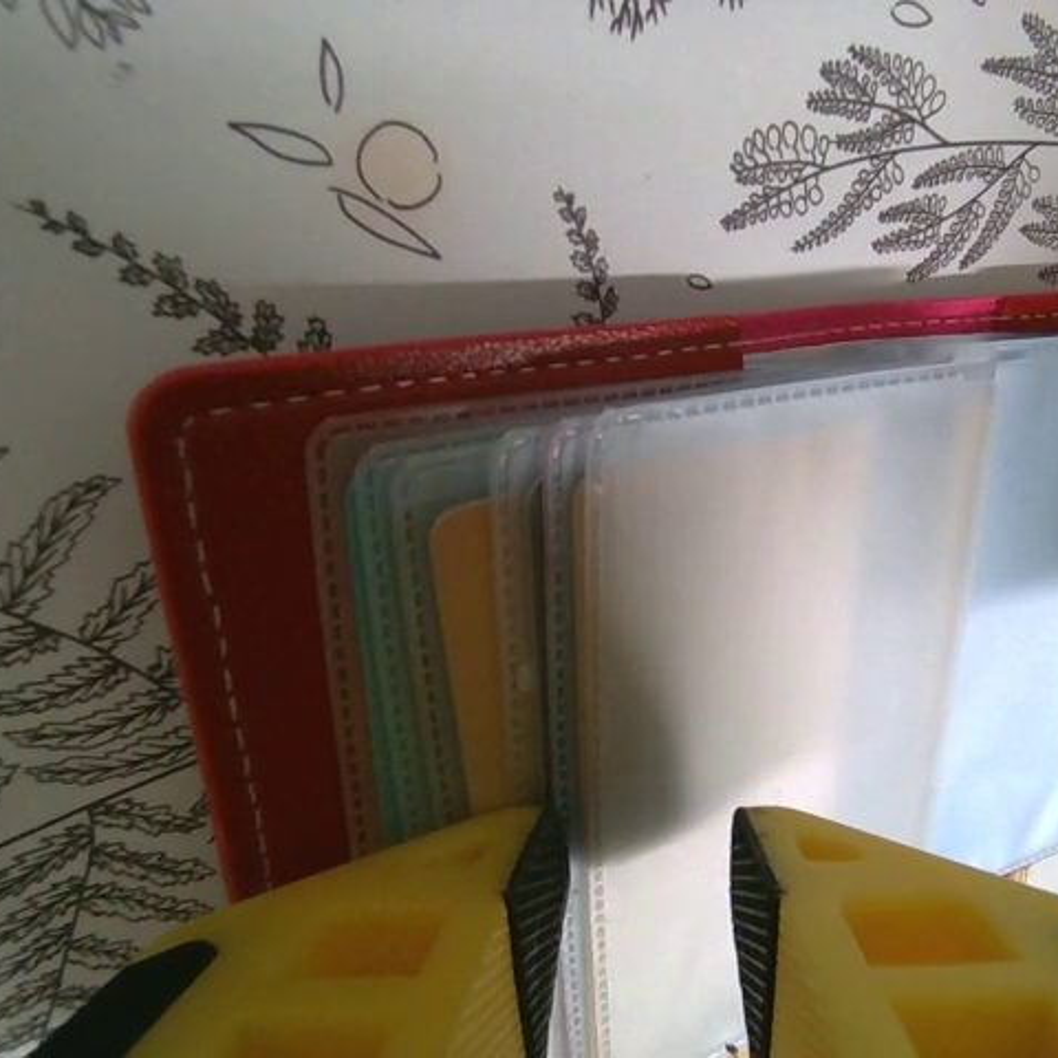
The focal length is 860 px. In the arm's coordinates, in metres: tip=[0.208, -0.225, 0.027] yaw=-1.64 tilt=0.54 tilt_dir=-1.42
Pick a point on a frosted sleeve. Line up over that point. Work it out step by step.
Frosted sleeve: at (772, 594)
Where the gripper would land: (636, 836)
Offset right in the image ≈ 0.016 m
Offset up in the image ≈ 0.025 m
Image right, in the arm's axes = (cos(yaw), sin(yaw)) = (cos(-1.64), sin(-1.64)) = (-0.069, -0.998)
Image up, in the arm's axes = (-sin(yaw), cos(yaw)) = (0.998, -0.069)
Move = offset right · image right + offset up · image up = 0.016 · (-0.069, -0.998) + 0.025 · (0.998, -0.069) = (0.024, -0.018) m
Goal = tip + move = (0.208, -0.225) + (0.024, -0.018) = (0.232, -0.243) m
Length of the move = √(0.024² + (-0.018)²) = 0.030 m
Lined up to begin with (within 0.02 m)? 0.030 ≥ 0.02, so no
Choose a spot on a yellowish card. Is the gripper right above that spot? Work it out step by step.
Yellowish card: at (479, 662)
Where the gripper would land: (636, 836)
Offset right in the image ≈ -0.016 m
Offset up in the image ≈ 0.025 m
Image right, in the arm's axes = (cos(yaw), sin(yaw)) = (cos(-1.64), sin(-1.64)) = (-0.069, -0.998)
Image up, in the arm's axes = (-sin(yaw), cos(yaw)) = (0.998, -0.069)
Move = offset right · image right + offset up · image up = -0.016 · (-0.069, -0.998) + 0.025 · (0.998, -0.069) = (0.026, 0.014) m
Goal = tip + move = (0.208, -0.225) + (0.026, 0.014) = (0.234, -0.211) m
Length of the move = √(0.026² + 0.014²) = 0.030 m
Lined up (within 0.02 m)? 0.030 ≥ 0.02, so no
